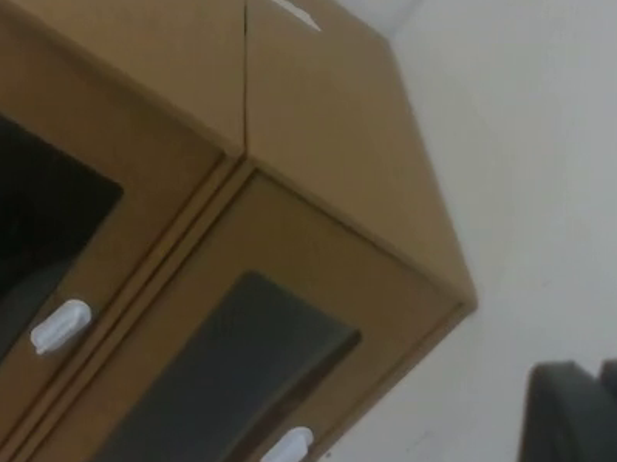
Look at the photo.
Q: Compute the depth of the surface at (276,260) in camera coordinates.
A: I'd say 45.2 centimeters.
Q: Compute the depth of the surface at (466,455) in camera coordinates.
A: I'd say 42.6 centimeters.
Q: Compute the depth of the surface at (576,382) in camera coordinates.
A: I'd say 10.8 centimeters.
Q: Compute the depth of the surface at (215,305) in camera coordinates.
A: I'd say 46.5 centimeters.
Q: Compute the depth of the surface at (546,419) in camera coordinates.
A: I'd say 10.2 centimeters.
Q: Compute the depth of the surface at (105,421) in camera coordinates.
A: I'd say 50.2 centimeters.
